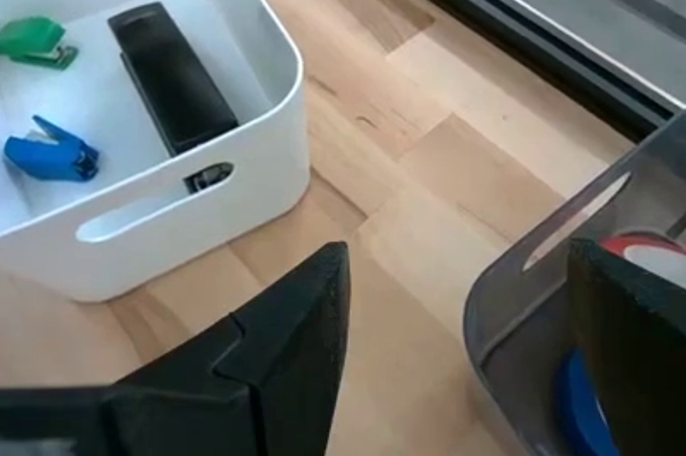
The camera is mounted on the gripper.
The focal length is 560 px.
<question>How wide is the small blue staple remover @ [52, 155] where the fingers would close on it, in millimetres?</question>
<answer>26 millimetres.</answer>
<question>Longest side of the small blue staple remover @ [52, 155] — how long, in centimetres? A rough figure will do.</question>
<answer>4 centimetres.</answer>
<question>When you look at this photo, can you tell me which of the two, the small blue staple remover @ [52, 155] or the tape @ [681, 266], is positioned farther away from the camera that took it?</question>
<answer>The small blue staple remover.</answer>
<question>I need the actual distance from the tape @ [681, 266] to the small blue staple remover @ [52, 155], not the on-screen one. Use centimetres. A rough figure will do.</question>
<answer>28 centimetres.</answer>
